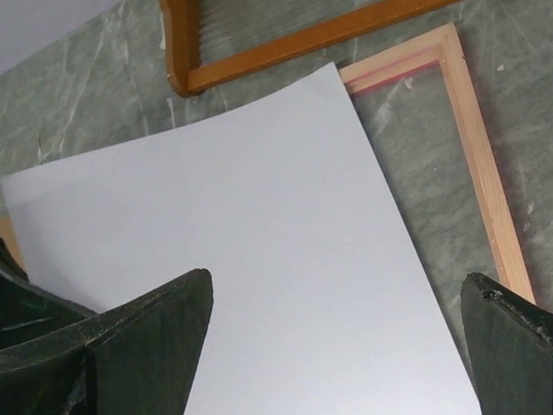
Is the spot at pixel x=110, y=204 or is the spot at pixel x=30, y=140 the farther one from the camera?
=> spot at pixel x=30, y=140
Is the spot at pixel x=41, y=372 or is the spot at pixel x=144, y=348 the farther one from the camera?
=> spot at pixel x=144, y=348
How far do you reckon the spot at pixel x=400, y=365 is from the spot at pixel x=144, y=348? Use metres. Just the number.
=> 0.295
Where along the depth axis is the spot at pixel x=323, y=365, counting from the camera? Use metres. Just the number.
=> 0.389
